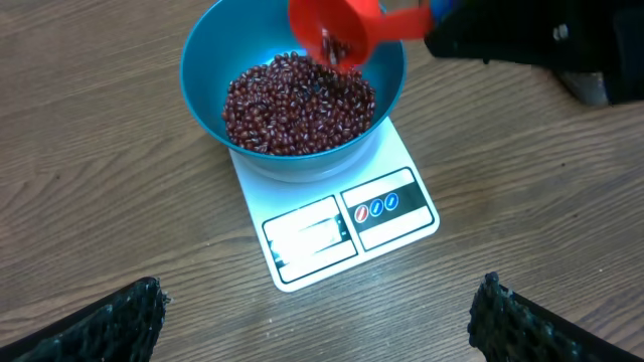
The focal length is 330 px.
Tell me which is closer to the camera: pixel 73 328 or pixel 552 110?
pixel 73 328

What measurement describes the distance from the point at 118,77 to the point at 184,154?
0.134m

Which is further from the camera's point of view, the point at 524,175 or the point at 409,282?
the point at 524,175

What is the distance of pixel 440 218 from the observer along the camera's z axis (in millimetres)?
301

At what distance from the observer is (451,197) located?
0.308 metres

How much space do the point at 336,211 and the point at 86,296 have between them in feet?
0.762

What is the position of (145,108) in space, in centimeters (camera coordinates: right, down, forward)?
(-19.3, -8.0, 35.2)

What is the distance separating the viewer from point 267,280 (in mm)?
285

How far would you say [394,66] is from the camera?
25.4cm

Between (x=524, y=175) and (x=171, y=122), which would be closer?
(x=524, y=175)

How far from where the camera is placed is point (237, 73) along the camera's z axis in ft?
0.992

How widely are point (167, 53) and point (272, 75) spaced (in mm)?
163

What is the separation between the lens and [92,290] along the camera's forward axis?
11.25 inches

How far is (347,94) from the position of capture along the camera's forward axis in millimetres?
287

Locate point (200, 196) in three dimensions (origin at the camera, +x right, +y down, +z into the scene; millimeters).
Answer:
(-118, 14, 314)

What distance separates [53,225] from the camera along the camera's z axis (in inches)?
12.12

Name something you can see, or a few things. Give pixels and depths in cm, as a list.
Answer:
- beans [297, 106]: 28.4 cm
- blue bowl [206, 60]: 26.7 cm
- scale [346, 226]: 28.2 cm

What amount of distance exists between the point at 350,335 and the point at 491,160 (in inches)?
8.34
